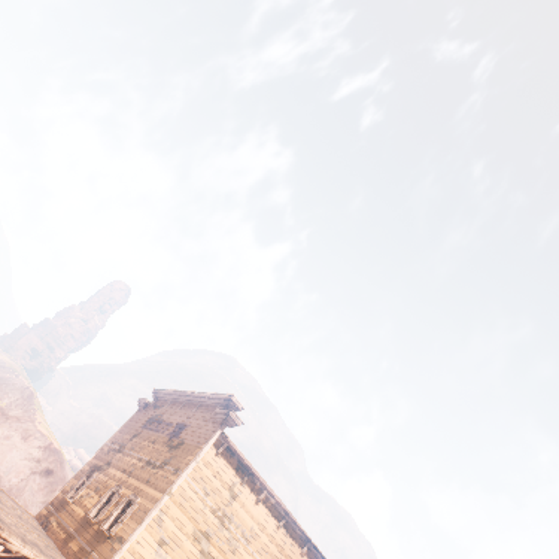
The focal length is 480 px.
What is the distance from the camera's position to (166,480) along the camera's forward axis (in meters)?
19.4

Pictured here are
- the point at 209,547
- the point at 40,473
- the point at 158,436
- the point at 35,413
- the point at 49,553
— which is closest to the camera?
the point at 49,553

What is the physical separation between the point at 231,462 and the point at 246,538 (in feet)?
10.3

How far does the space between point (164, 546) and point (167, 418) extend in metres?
7.24

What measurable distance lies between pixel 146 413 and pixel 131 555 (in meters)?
10.1

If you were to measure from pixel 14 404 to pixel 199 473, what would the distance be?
54234mm

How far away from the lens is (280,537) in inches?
840

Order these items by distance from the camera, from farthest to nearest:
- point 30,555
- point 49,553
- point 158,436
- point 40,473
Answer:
point 40,473 → point 158,436 → point 49,553 → point 30,555

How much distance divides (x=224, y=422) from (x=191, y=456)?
1893 millimetres

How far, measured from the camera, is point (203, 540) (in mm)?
19179

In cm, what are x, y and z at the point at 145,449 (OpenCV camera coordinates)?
(-661, 820, 2310)

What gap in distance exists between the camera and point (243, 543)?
2021 cm

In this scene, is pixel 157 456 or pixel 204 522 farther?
pixel 157 456

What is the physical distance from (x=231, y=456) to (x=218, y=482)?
112 cm

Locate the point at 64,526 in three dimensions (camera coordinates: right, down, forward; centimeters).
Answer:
(-974, 1109, 2138)

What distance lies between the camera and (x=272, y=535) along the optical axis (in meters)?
21.1

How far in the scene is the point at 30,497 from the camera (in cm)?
5271

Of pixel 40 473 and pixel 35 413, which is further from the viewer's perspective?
pixel 35 413

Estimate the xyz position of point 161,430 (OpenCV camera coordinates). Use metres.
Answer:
(-6.01, 7.51, 23.89)

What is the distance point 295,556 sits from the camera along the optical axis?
2168cm

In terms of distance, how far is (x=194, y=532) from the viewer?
1899 centimetres

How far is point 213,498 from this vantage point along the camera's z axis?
19.7m

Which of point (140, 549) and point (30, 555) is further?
point (140, 549)
